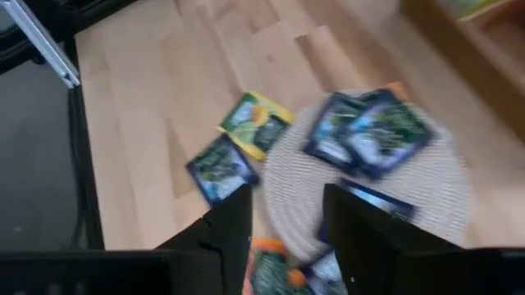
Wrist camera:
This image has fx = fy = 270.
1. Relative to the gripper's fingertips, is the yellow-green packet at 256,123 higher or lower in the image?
higher
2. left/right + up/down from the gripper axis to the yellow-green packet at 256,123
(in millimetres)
left by 23; down by 27
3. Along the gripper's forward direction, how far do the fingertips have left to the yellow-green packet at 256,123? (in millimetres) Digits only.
208
